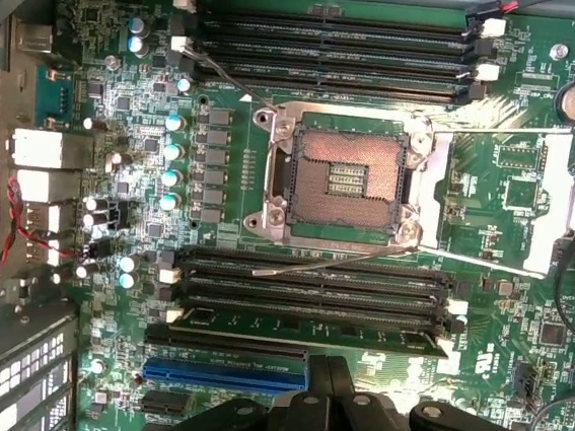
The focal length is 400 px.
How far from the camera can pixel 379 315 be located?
0.22 metres

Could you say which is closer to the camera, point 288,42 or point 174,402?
point 288,42

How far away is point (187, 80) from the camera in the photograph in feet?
0.67

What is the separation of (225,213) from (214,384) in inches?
3.75

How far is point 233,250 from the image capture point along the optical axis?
0.22 meters

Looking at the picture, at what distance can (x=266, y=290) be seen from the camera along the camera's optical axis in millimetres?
221

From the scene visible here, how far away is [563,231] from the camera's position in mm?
156

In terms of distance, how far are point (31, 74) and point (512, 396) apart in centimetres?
30.8

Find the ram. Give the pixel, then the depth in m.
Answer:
(308, 322), 0.213 m

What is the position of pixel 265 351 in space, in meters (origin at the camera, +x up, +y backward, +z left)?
(-0.074, -0.218, 0.012)

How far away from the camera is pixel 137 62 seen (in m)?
0.21

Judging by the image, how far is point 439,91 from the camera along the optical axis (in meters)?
0.20

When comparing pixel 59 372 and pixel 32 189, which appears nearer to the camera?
pixel 32 189

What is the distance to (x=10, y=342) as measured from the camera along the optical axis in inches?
7.30

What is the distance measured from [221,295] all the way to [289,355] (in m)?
0.05

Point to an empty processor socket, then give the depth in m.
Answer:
(339, 177), 0.212 m

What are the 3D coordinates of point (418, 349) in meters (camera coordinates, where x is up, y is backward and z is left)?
(-0.065, -0.193, -0.064)

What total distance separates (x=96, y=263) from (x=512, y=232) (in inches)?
9.02
